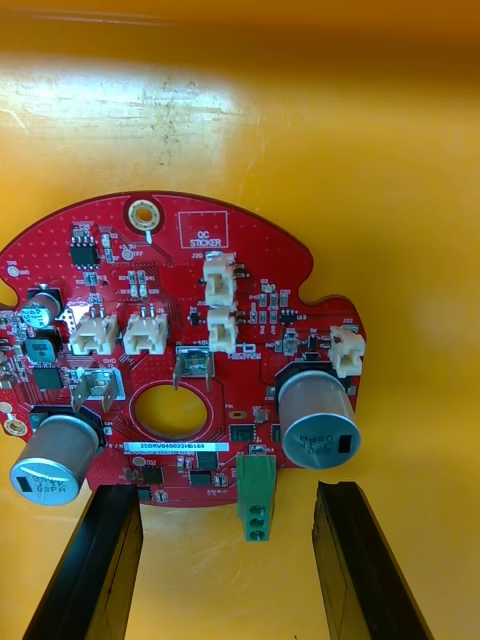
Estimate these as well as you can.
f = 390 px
- I'm curious how long the green connector is. (Unit: meters) No need to be exact. Reply in plain English.
- Based on the photo, the length of the green connector is estimated at 0.02 m.
- Estimate depth: the green connector. (Unit: meters) No need to be exact. Reply in plain English.
- The green connector has a depth from the camera of 0.10 m.
